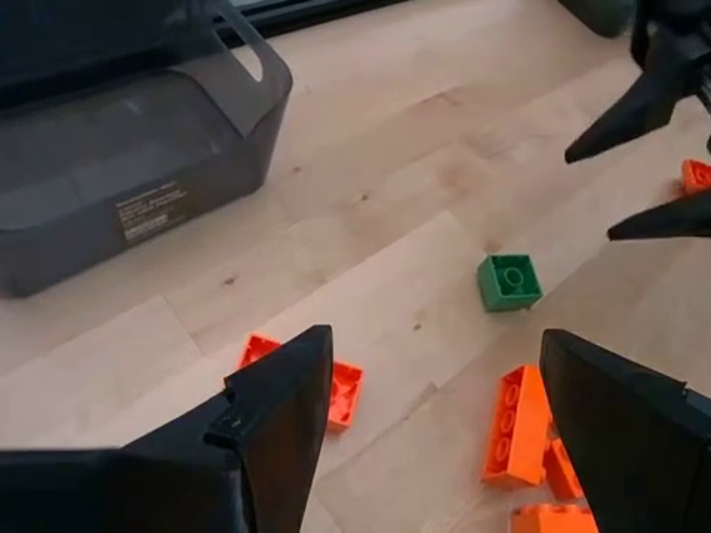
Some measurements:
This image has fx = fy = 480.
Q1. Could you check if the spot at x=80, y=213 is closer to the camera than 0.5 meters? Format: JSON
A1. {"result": true}

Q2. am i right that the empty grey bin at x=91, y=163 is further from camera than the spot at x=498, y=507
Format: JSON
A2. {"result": true}

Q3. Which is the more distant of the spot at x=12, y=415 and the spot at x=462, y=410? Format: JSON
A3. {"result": "spot at x=462, y=410"}

